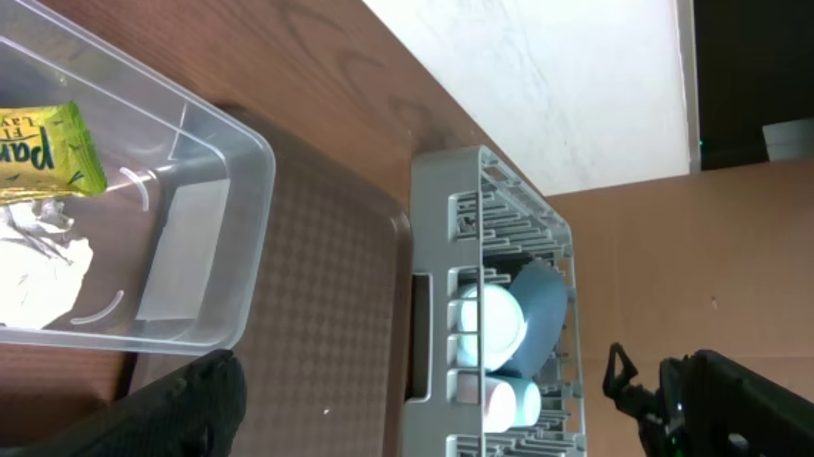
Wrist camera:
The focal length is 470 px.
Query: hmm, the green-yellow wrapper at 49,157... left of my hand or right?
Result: Left
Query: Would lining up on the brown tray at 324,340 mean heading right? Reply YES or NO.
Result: NO
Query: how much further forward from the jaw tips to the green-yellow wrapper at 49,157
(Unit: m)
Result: About 0.145m
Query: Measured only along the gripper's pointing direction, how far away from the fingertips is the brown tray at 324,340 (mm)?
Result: About 272mm
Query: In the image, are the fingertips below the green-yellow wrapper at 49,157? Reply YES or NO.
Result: YES
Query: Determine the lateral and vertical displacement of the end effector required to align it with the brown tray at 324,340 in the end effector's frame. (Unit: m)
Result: Left: 0.130m and down: 0.234m
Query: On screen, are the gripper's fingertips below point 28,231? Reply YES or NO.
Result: YES
